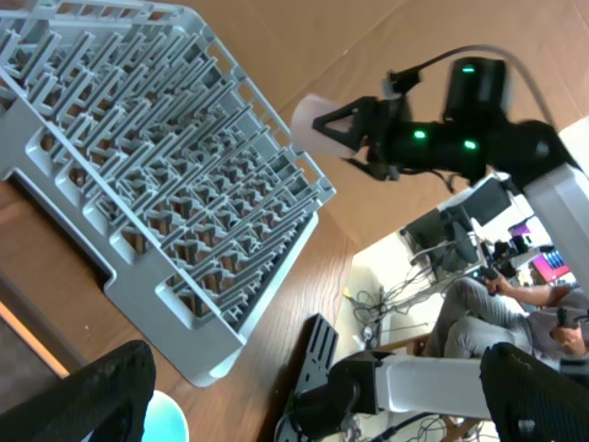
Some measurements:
[request] Estimate depth: the surface at <435, 43>. No need to be exact.
[reply] Looks like 78 cm.
[request] If I'm looking through this camera, how far away is the surface at <217, 400>? No need to be exact.
[reply] The camera is 49 cm from the surface at <217, 400>.
[request] For this image, determine the depth of the surface at <300, 46>. No need to be exact.
[reply] Roughly 86 cm from the viewpoint.
[request] distance from camera to the surface at <561, 420>? No need to be exact.
[reply] Its depth is about 7 cm.
[request] Camera-to-surface at <545, 86> range? No need to be exact.
[reply] Looks like 76 cm.
